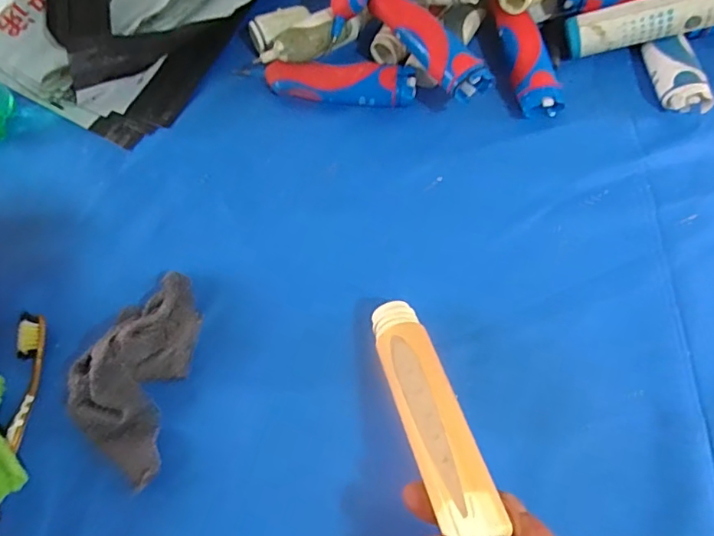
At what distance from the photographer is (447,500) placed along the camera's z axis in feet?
0.901

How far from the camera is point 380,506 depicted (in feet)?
1.089

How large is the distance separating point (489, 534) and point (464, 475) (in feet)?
0.098

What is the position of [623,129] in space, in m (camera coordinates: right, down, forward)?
(0.224, -0.116, 0.444)

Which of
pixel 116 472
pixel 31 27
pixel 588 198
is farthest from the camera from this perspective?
pixel 31 27

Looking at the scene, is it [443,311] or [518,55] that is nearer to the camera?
[443,311]

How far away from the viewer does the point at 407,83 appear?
0.441 meters

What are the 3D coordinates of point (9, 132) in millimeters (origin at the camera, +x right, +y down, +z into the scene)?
(-298, -116, 453)

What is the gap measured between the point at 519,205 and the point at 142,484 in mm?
333

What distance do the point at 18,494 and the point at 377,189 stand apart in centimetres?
32.4

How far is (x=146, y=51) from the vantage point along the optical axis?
48.2 centimetres

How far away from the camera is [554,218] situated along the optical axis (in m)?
0.415

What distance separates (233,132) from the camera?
1.470ft

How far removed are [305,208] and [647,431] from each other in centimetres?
28.9

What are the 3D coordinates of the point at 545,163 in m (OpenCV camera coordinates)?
(0.155, -0.086, 0.434)

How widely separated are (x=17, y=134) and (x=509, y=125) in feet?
1.385

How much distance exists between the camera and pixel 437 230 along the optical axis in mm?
415

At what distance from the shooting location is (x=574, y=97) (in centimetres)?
45.7

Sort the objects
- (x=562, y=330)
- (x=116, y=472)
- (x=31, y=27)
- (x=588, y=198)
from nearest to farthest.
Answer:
1. (x=116, y=472)
2. (x=562, y=330)
3. (x=588, y=198)
4. (x=31, y=27)

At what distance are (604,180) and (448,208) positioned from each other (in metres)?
0.128

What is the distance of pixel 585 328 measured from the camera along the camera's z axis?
0.378 metres

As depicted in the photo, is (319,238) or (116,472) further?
(319,238)
